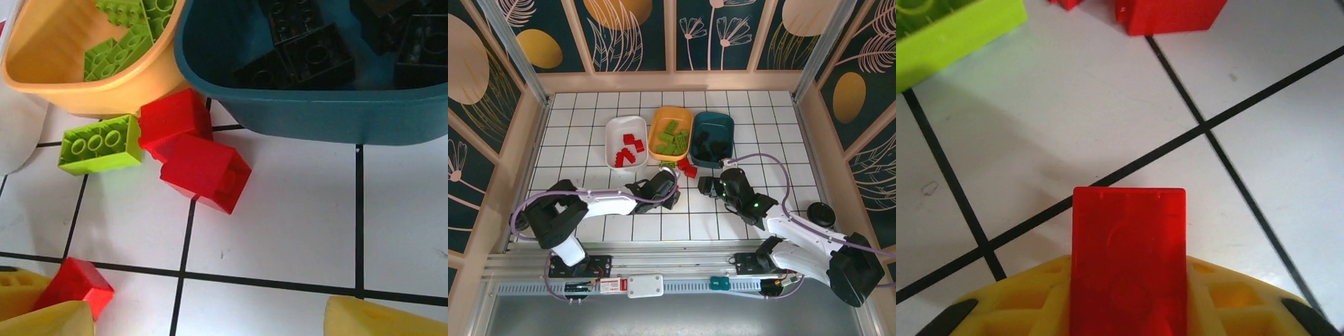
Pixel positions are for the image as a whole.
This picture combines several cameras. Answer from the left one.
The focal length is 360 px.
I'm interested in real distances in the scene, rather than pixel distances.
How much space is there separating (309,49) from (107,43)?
18.0cm

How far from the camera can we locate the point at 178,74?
23.2 centimetres

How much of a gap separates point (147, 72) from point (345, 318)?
176 millimetres

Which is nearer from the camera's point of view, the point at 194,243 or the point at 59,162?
the point at 194,243

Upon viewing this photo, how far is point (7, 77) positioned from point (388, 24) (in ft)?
0.831

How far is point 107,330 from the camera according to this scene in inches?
8.53

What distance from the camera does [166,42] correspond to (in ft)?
0.674

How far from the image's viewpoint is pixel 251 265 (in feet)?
0.661

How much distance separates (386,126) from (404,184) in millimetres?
39

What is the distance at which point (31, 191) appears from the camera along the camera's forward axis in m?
0.295

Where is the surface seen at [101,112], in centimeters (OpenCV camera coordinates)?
(-9.2, -4.1, 26.3)

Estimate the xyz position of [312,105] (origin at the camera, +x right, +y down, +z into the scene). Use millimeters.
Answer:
(38, -27, 159)

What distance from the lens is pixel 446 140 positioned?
0.631 feet

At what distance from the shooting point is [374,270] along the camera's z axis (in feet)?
0.586

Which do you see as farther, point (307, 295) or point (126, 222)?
point (126, 222)

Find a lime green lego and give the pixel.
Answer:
(101, 144)

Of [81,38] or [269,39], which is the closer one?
[269,39]

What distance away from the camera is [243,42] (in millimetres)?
256
